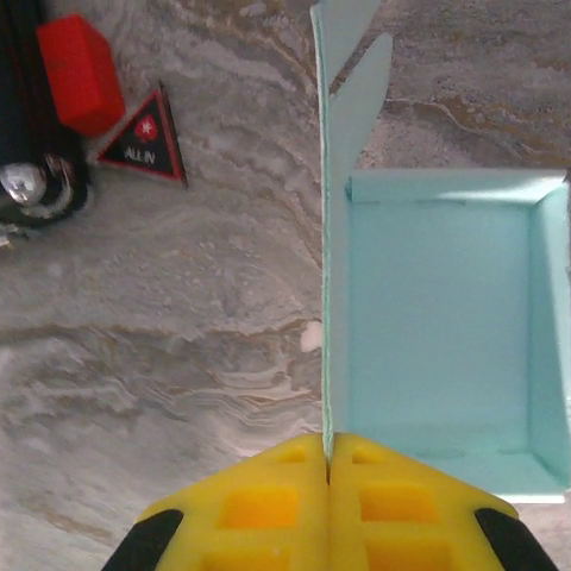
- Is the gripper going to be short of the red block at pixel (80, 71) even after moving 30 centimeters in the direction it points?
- nope
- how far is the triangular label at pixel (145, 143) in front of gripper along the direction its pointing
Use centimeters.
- 22.7 centimeters
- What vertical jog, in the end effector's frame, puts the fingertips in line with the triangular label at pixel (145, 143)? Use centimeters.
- 2.8 centimeters up
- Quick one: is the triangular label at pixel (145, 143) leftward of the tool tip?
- yep
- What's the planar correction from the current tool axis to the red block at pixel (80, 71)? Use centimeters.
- 14.5 centimeters left, 6.8 centimeters up
